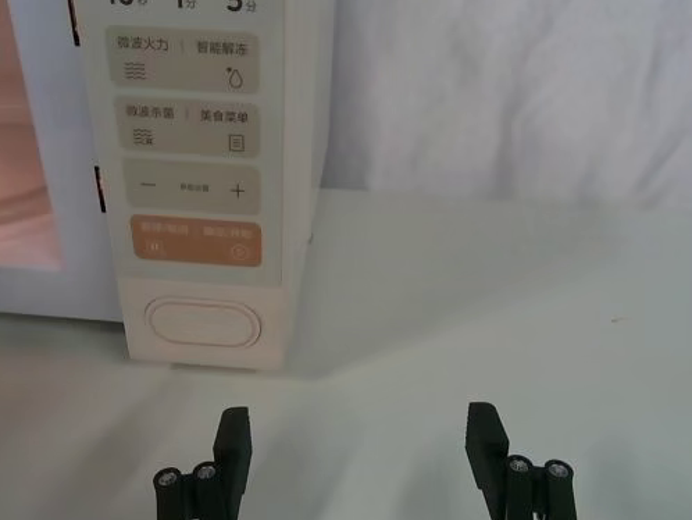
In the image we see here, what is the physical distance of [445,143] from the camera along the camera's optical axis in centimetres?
56.8

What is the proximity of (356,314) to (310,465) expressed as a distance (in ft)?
0.383

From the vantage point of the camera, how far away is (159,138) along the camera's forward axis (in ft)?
0.711

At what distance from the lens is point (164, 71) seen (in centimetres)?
20.3

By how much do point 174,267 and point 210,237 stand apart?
25 mm

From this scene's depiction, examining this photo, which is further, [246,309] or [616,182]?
[616,182]

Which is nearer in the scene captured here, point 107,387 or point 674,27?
point 107,387

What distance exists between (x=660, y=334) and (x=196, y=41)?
12.92 inches

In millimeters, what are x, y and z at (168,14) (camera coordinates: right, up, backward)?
(-64, 89, -192)

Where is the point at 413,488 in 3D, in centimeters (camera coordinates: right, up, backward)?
(3.0, -10.1, -24.6)

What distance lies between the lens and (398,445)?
0.266 m

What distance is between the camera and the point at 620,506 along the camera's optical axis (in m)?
0.246

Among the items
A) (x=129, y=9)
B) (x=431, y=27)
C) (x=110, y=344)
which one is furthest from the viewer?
(x=431, y=27)

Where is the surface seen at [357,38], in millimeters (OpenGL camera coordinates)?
(11, 213, -517)

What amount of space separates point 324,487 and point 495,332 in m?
0.156

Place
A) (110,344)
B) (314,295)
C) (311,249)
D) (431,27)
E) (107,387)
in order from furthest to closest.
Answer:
1. (431,27)
2. (311,249)
3. (314,295)
4. (110,344)
5. (107,387)

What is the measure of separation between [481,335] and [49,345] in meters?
0.252

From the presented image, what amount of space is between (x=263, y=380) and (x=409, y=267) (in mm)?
153

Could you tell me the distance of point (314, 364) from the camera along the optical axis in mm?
309

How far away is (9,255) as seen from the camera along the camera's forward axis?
11.59 inches

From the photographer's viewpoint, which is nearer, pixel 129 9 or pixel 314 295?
pixel 129 9

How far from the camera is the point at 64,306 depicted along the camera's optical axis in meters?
0.288

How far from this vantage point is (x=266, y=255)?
0.801ft
